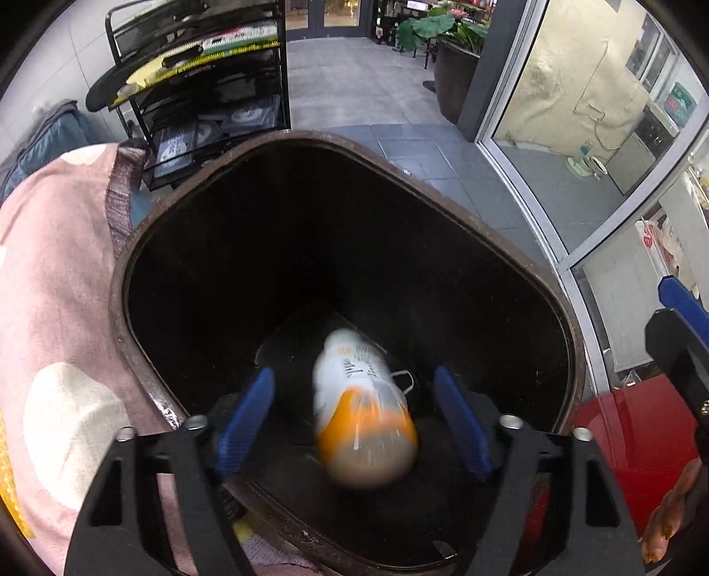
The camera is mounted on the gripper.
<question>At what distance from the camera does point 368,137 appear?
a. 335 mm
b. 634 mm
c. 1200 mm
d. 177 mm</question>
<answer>c</answer>
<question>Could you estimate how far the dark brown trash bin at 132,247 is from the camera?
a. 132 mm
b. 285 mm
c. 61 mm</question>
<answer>a</answer>
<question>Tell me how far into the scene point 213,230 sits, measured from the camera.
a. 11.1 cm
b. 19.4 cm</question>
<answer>b</answer>
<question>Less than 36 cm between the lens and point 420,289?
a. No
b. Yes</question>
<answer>b</answer>
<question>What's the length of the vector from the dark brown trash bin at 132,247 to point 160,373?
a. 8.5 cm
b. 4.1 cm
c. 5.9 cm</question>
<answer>a</answer>
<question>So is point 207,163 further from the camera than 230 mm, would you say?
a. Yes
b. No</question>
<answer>a</answer>
